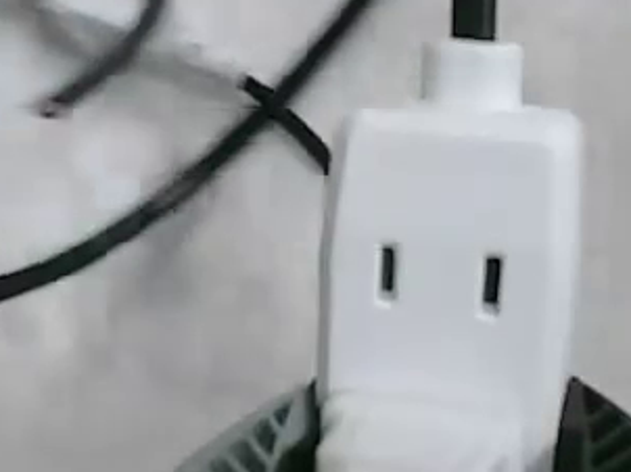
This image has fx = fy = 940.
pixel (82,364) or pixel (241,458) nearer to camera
pixel (241,458)
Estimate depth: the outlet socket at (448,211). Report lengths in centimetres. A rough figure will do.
around 11 cm
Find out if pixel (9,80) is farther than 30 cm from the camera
nope
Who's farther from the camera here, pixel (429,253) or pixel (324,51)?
pixel (324,51)
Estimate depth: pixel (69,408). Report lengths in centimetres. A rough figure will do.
around 22 cm
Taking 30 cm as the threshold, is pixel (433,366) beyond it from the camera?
nope
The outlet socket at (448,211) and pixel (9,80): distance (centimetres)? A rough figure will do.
around 15 cm
